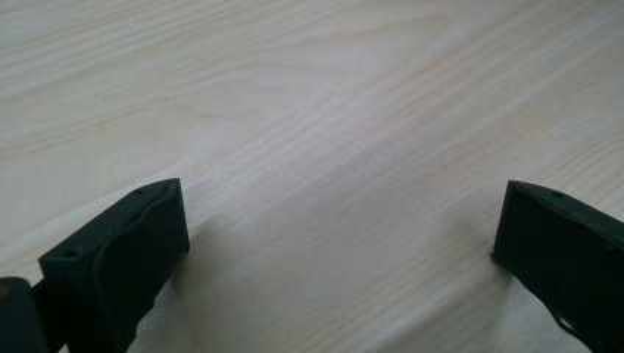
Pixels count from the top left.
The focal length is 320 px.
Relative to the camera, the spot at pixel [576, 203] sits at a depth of 6.6 centimetres.
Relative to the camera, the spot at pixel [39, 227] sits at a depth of 10.2 centimetres.
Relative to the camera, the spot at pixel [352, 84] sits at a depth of 12.5 centimetres.
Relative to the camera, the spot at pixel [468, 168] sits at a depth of 10.8 centimetres.
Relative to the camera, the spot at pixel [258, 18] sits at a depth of 14.2 centimetres.
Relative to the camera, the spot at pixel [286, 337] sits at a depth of 8.7 centimetres.
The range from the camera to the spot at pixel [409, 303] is 9.0 centimetres.
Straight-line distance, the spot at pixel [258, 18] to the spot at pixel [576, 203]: 13.4 centimetres.
